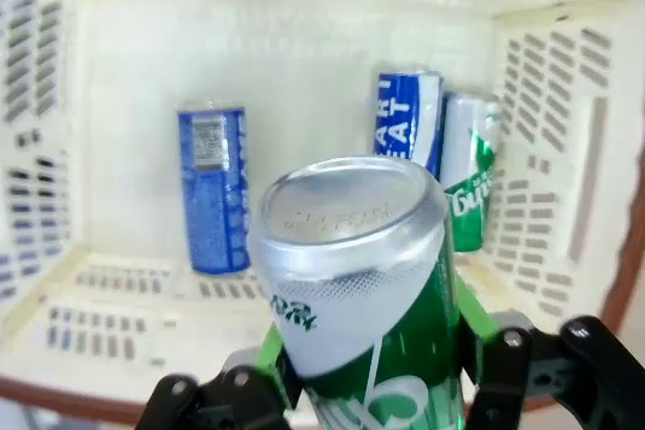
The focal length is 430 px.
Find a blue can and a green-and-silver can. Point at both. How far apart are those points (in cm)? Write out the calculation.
Blue can: at (215, 184), depth ≈ 30.7 cm
Green-and-silver can: at (474, 170), depth ≈ 33.4 cm
Gap in the image plane ≈ 19.7 cm
Depth gap = 33.4 − 30.7 = 2.7 cm
Straight-line distance = √(gap in the image plane² + depth gap²) = √(19.7² + 2.7²) = 19.9 cm
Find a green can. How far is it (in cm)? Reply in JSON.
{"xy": [365, 313], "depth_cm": 9.5}
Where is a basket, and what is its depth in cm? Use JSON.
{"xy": [591, 168], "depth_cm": 23.3}
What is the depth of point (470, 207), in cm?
34.2
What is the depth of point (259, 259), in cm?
10.1
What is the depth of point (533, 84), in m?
0.30
